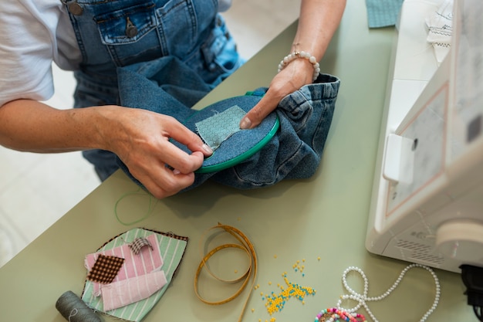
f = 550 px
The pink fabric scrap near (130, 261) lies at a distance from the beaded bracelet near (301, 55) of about 47 cm.
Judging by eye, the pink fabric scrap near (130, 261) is 92 cm from the camera.
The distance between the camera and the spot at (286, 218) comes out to 93 cm.
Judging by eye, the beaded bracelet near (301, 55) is 98 cm from the camera.
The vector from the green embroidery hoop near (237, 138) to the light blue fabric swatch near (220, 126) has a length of 5 cm.
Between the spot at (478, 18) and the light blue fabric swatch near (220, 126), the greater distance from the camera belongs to the light blue fabric swatch near (220, 126).
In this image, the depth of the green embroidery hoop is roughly 90 cm.
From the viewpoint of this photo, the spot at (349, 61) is 108 cm away.
